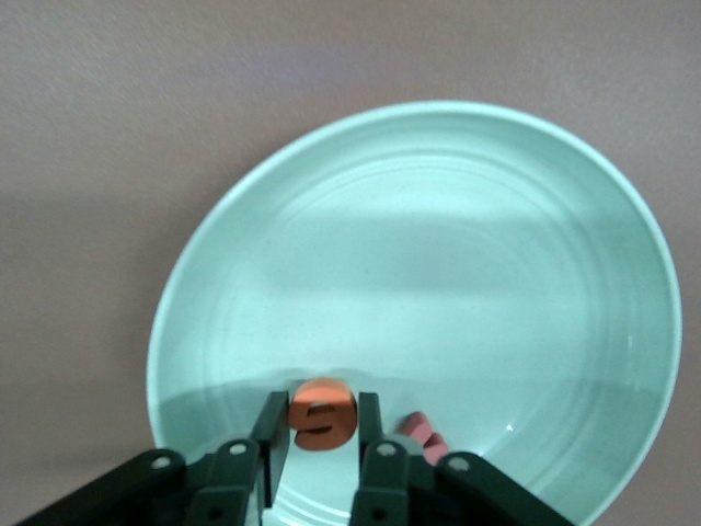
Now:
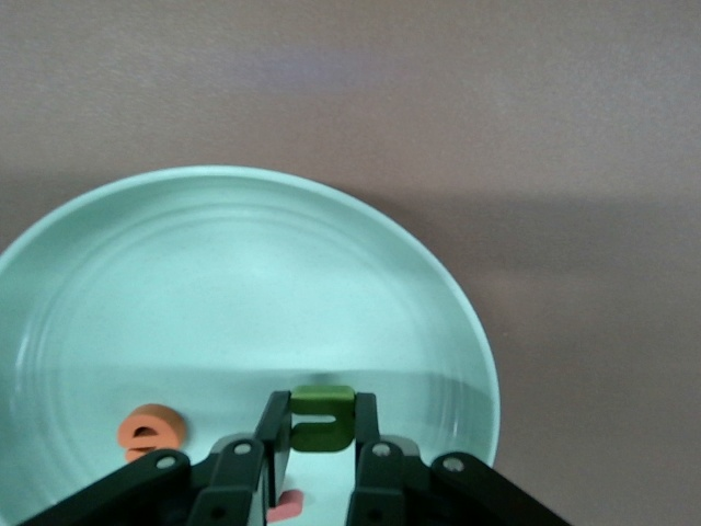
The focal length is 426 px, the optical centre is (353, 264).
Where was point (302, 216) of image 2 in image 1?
[506, 164]
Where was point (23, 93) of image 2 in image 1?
[228, 33]
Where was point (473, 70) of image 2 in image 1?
[651, 34]
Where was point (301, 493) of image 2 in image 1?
hidden
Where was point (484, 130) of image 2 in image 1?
[654, 92]
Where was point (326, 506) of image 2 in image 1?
hidden
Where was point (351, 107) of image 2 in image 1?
[541, 65]
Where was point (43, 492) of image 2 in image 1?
hidden
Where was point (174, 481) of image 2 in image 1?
on the gripper
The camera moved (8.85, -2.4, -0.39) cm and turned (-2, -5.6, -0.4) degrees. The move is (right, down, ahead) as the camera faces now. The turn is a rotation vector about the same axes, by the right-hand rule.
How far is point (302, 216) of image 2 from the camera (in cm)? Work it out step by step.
Match in image 1: (506, 164)
Lens distortion: small
With the camera's turn undone = (506, 164) rotated by (2, 5.6, 0.4) degrees = (557, 145)
Shift in x = 557 - 302 = 255 px
Pixels from centre = 557 - 353 = 204 px
Depth = (focal length * move right - pixels from centre * move ahead) / shift = (426 * 8.85 - 204 * (-0.39)) / 255 = (3770.1 - (-79.56)) / 255 = 3849.66 / 255 = 15.1 cm
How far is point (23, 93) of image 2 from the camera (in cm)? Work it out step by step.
Match in image 1: (228, 33)
Lens distortion: small
With the camera's turn undone = (228, 33) rotated by (2, 5.6, 0.4) degrees = (272, 18)
Shift in x = 272 - 23 = 249 px
Pixels from centre = 272 - 353 = -81 px
Depth = (focal length * move right - pixels from centre * move ahead) / shift = (426 * 8.85 - (-81) * (-0.39)) / 249 = (3770.1 - 31.59) / 249 = 3738.51 / 249 = 15.0 cm
